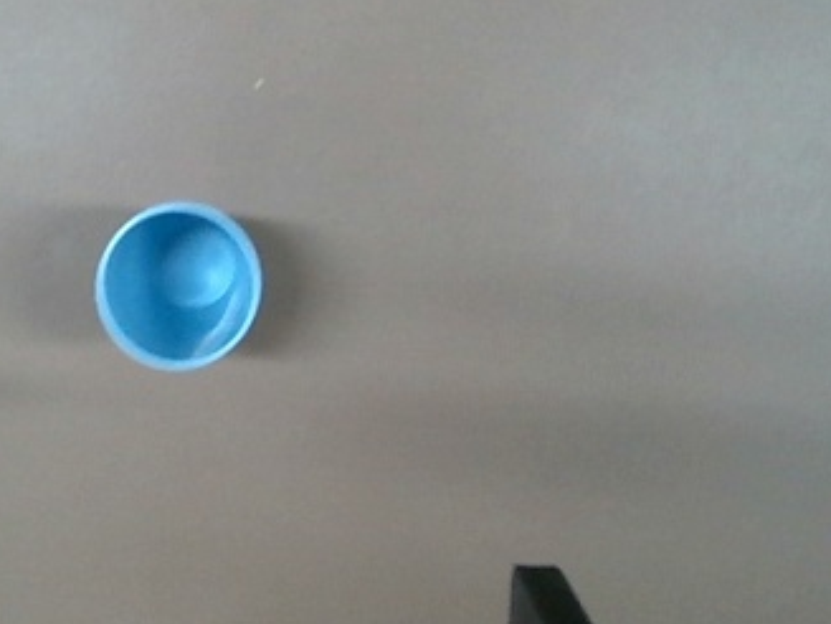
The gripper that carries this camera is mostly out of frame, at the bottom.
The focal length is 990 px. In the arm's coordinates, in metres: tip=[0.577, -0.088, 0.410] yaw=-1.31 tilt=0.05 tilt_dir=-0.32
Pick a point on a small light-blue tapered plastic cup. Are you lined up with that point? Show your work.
Small light-blue tapered plastic cup: at (178, 275)
Spot straight below the gripper: (247, 325)
Gap right in the picture ≈ -0.039 m
Gap up in the picture ≈ 0.031 m
Picture right, in the arm's axes = (cos(yaw), sin(yaw)) = (cos(-1.31), sin(-1.31)) = (0.258, -0.966)
Picture up, in the arm's axes = (-sin(yaw), cos(yaw)) = (0.966, 0.258)
Move = gap right × picture right + gap up × picture up = -0.039 × (0.258, -0.966) + 0.031 × (0.966, 0.258) = (0.020, 0.046) m
Goal = tip + move = (0.577, -0.088) + (0.020, 0.046) = (0.597, -0.042) m
Distance to move = √(0.020² + 0.046²) = 0.050 m
Lined up (within 0.02 m)? 0.050 ≥ 0.02, so no
